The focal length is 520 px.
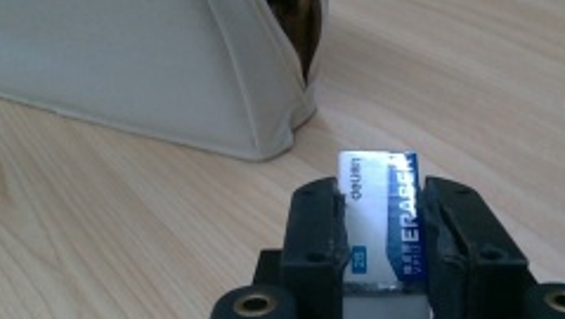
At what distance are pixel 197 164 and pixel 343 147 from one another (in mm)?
61

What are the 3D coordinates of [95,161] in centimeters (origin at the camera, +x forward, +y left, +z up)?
(23.1, 7.9, -0.1)

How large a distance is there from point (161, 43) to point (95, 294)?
8.9 cm

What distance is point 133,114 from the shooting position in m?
0.225

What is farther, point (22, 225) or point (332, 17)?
point (332, 17)

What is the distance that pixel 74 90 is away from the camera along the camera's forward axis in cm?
23.1

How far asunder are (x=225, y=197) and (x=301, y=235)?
132 mm

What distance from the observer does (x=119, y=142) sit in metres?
0.237

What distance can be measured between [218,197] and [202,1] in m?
0.080

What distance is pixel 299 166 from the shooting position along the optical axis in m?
0.210

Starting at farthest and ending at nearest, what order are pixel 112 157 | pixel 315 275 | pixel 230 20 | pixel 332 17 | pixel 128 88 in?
1. pixel 332 17
2. pixel 112 157
3. pixel 128 88
4. pixel 230 20
5. pixel 315 275

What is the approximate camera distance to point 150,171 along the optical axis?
0.727 ft

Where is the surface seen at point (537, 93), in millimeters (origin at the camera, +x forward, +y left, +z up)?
(216, -112, 29)

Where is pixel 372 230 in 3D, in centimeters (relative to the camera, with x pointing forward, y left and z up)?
(8.8, -1.6, -1.2)

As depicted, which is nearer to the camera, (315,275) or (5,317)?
(315,275)

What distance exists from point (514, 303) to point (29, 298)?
17.4cm

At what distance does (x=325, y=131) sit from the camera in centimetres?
22.2

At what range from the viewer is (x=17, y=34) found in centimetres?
21.1

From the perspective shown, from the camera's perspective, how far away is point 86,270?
0.632 ft

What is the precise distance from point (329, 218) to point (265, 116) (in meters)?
0.121

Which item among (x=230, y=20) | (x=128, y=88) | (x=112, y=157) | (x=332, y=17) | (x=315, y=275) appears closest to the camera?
(x=315, y=275)

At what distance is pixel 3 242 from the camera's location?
20.9 centimetres

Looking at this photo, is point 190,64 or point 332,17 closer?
point 190,64
